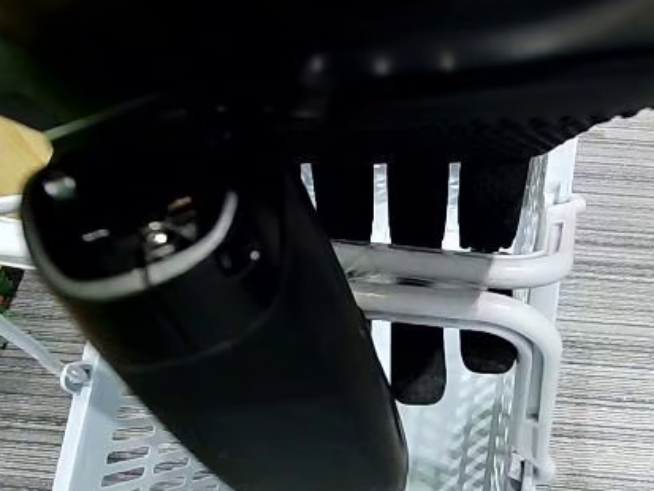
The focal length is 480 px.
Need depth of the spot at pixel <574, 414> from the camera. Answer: 57.6cm
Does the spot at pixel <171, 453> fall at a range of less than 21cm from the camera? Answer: No
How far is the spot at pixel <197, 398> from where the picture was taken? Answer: 6.9cm
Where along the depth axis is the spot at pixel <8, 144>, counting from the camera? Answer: 72.6cm
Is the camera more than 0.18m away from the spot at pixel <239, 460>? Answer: No
